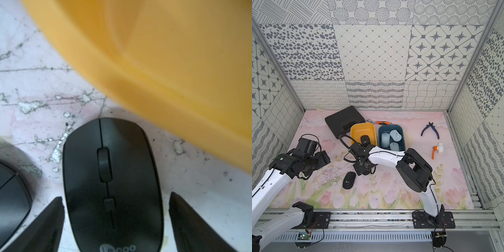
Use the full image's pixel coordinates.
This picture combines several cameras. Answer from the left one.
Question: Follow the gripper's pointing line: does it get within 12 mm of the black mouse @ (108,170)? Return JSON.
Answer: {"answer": false}

